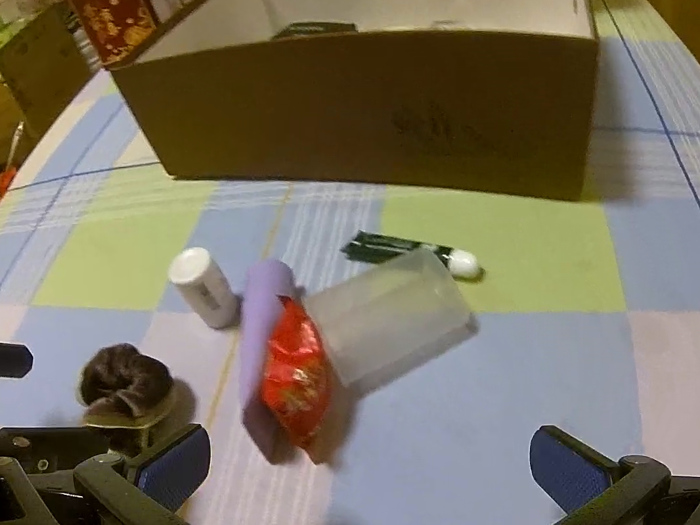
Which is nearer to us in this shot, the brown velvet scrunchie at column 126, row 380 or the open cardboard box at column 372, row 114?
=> the brown velvet scrunchie
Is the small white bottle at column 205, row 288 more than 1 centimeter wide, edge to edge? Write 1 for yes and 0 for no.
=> 1
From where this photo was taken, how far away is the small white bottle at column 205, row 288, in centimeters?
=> 26.5 centimeters
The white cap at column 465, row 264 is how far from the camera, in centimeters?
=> 27.1 centimeters
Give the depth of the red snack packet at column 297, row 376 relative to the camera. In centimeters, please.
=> 21.4 centimeters
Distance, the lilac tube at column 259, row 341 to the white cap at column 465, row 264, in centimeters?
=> 12.0 centimeters
